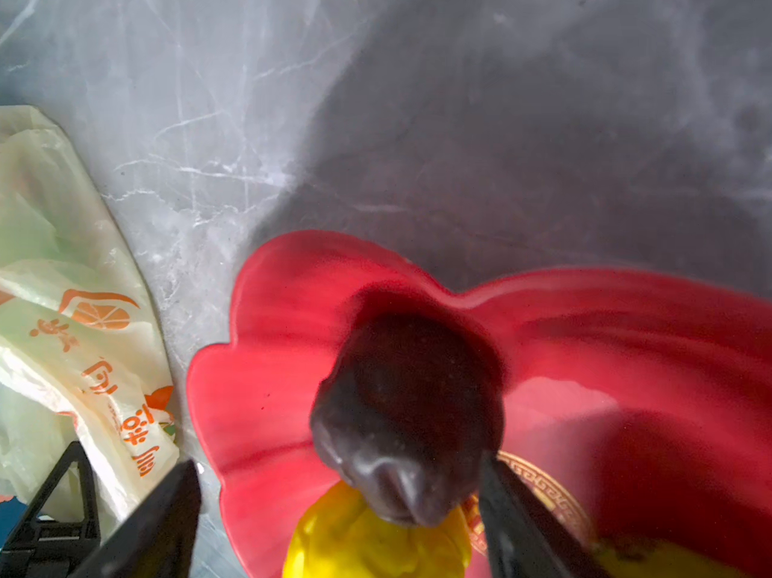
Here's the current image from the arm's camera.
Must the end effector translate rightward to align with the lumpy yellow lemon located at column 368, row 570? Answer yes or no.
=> yes
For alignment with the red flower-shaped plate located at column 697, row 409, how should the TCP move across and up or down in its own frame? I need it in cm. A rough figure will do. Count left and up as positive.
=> [-9, +1]
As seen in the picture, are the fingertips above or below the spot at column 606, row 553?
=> above
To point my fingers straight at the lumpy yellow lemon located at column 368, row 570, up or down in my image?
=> down
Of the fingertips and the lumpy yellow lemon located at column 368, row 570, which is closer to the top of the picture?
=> the fingertips
